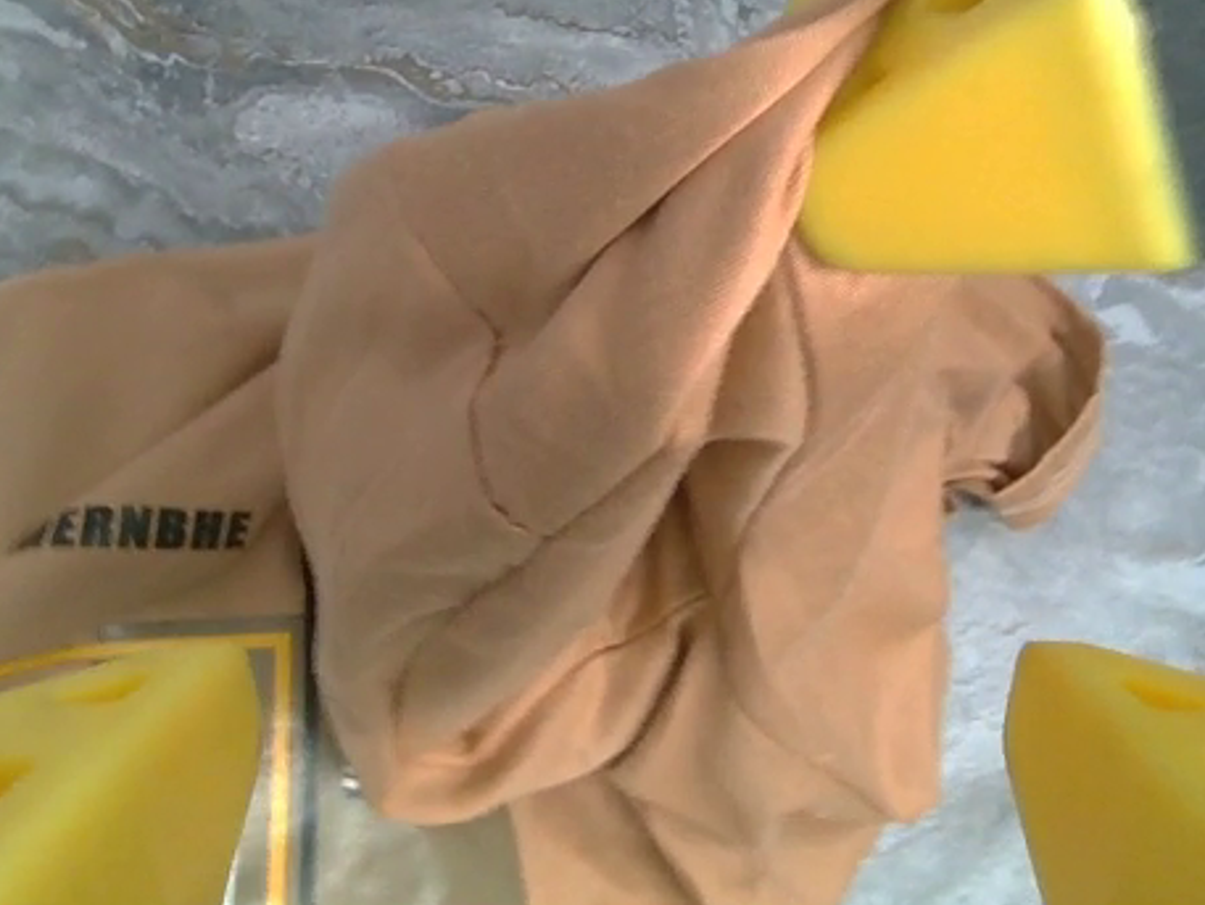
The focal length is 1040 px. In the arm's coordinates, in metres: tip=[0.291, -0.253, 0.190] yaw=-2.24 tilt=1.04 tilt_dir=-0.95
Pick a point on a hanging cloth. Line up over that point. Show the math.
Hanging cloth: at (605, 470)
Going straight down, the gripper lands at: (390, 791)
Gap right in the picture: about 0.002 m
Gap up in the picture: about 0.026 m
Picture right, in the arm's axes = (cos(yaw), sin(yaw)) = (cos(-2.24), sin(-2.24)) = (-0.620, -0.784)
Picture up, in the arm's axes = (-sin(yaw), cos(yaw)) = (0.784, -0.620)
Move = gap right * picture right + gap up * picture up = 0.002 * (-0.620, -0.784) + 0.026 * (0.784, -0.620) = (0.019, -0.018) m
Goal = tip + move = (0.291, -0.253) + (0.019, -0.018) = (0.310, -0.271) m
Length of the move = sqrt(0.019^2 + (-0.018)^2) = 0.026 m
Already lined up (within 0.02 m)? 0.026 >= 0.02, so no
